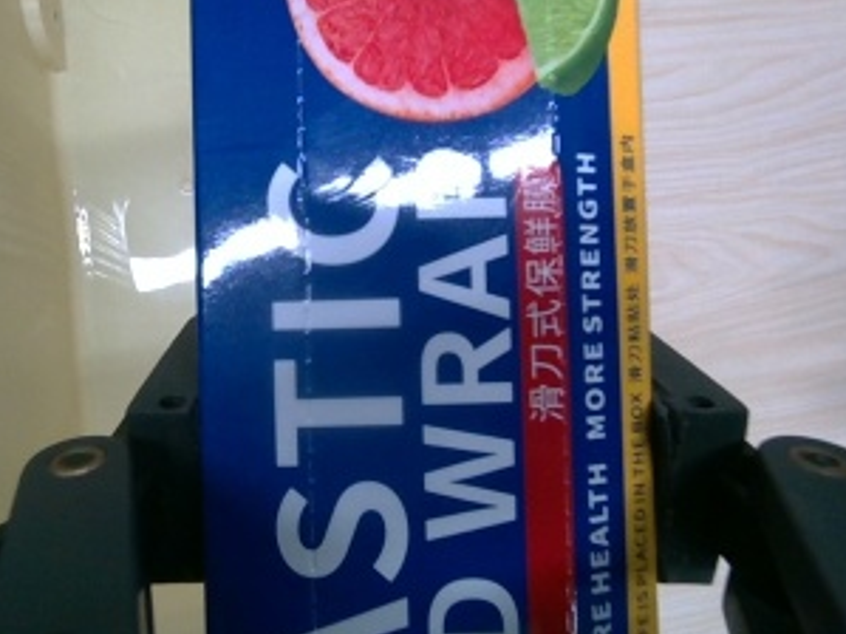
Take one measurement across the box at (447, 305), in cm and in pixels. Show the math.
Actual size ≈ 5.3 cm
Edge pixels: (202, 312), (646, 301)
Size in pixels = √((646 - 202)² + (312 - 301)²) = 444 px
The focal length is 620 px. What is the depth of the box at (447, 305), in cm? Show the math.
Depth = focal length × actual size / size in pixels = 620 × 5.3 / 444 = 7.4 cm
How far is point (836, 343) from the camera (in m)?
0.414
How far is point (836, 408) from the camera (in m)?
0.414
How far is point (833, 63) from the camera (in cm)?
41.8
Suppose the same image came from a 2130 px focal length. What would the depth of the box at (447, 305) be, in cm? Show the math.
Depth = focal length × actual size / size in pixels = 2130 × 5.3 / 444 = 25.4 cm
